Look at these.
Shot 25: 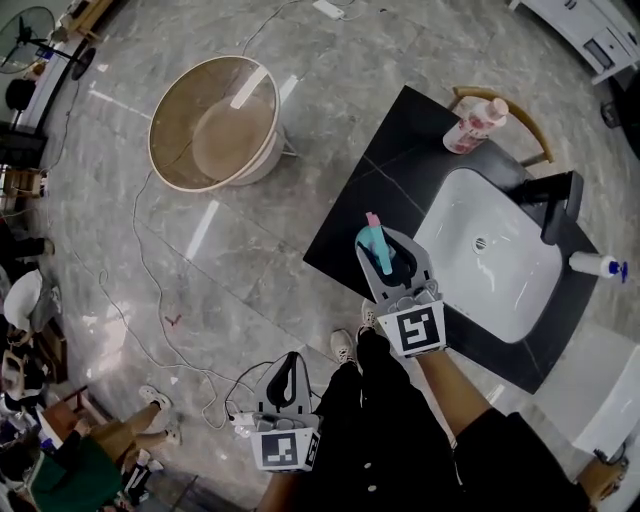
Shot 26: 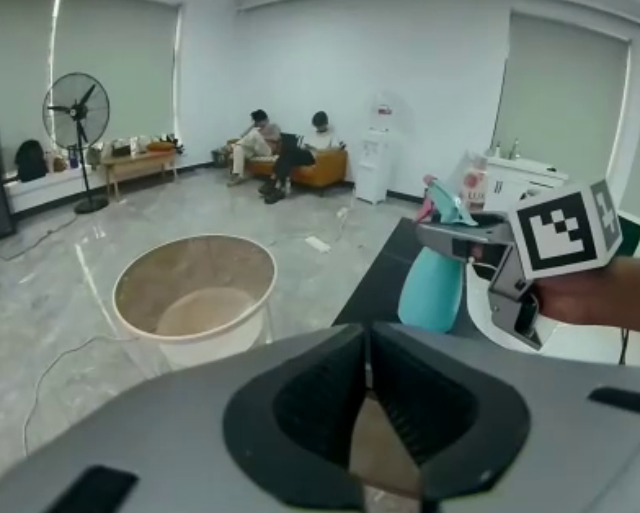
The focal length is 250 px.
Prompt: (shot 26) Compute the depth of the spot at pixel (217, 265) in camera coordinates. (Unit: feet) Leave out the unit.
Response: 4.2

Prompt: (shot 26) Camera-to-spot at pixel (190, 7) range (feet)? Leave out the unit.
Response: 7.3

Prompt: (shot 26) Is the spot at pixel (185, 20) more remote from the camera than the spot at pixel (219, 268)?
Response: Yes.

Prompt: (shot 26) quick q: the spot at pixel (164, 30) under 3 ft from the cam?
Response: No.

